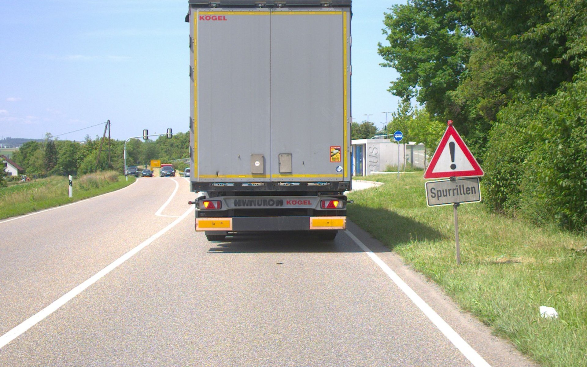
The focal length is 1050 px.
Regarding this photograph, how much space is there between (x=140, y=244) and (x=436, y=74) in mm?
26976

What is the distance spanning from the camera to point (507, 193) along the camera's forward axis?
77.8ft

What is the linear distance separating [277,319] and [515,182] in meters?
14.7

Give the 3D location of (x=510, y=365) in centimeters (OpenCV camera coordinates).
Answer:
(161, 135, 770)

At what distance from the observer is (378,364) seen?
25.4 ft

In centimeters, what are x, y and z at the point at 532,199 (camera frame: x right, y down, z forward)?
(477, 38, 2075)

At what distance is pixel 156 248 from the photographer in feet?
56.9

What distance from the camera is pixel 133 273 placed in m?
13.6

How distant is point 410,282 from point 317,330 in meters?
3.80

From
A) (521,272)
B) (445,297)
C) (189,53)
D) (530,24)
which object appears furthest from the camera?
(530,24)

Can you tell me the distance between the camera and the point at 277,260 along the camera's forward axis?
15.1m

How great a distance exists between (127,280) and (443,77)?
31.3m

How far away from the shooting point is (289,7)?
15969 mm

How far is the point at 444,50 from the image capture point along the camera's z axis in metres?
43.7

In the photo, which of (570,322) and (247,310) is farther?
(247,310)

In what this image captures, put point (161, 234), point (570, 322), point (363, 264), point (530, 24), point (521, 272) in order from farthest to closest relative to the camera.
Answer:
point (530, 24) → point (161, 234) → point (363, 264) → point (521, 272) → point (570, 322)

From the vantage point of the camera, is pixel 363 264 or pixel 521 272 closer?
pixel 521 272

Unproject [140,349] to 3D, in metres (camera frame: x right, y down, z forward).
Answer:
(-1.20, 1.33, 8.27)

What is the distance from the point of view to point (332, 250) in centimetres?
1652

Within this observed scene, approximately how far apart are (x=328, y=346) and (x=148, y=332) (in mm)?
1682

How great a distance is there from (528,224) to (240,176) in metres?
6.46

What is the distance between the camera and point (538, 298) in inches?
407

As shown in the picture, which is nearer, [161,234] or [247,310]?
[247,310]
